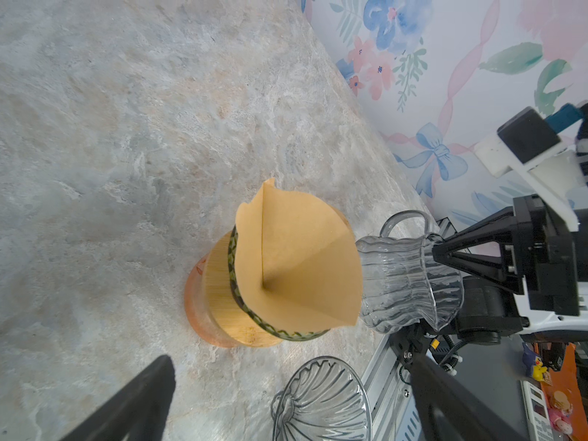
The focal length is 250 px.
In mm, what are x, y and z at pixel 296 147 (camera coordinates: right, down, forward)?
(4, -122, 447)

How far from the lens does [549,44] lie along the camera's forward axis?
1.413 ft

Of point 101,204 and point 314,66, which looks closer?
point 101,204

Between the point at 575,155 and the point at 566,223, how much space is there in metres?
0.050

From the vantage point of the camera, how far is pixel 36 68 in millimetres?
275

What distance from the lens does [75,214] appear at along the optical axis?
0.247m

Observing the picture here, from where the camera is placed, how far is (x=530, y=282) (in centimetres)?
20.8

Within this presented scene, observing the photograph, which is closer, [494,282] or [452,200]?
[494,282]

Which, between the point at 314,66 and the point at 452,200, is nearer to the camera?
the point at 314,66

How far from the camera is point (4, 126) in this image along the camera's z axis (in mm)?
243

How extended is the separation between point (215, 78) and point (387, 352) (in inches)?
19.62

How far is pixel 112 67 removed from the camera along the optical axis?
321 millimetres

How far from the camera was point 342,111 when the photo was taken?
56.7 centimetres

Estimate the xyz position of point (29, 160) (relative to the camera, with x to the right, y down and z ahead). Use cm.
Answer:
(-25.8, -5.4, 24.3)

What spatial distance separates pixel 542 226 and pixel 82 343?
406 mm

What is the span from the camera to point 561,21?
414 millimetres

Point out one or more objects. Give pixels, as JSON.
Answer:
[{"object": "brown paper coffee filter", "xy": [292, 259]}, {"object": "green ribbed dripper", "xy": [241, 303]}]

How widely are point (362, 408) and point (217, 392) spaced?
15.1cm
